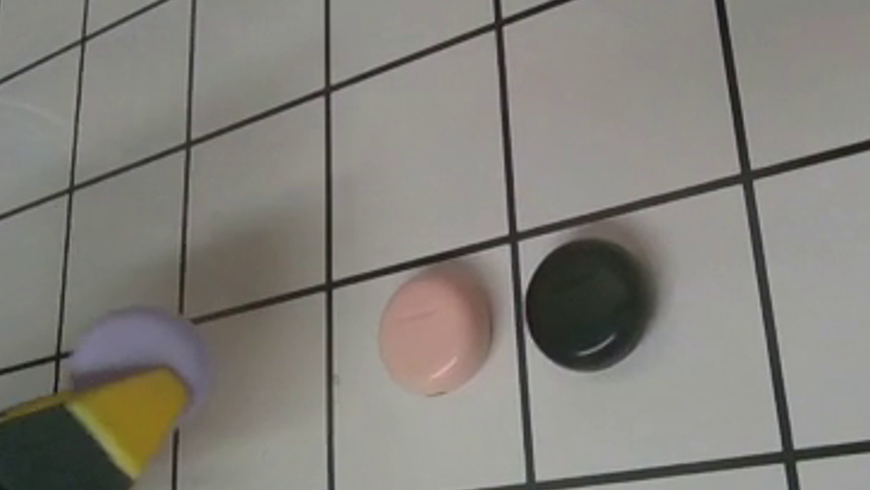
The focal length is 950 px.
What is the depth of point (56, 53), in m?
0.596
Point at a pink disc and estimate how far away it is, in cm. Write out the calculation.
Location: (438, 328)
Edges: (436, 271), (436, 393)
Span in the image = 393 - 271 = 122 px
Physical span ≈ 4.9 cm
Depth = focal length × physical span / span in the image = 950 × 4.9 / 122 = 38.2 cm
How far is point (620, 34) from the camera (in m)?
0.386
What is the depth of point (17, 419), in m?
0.305
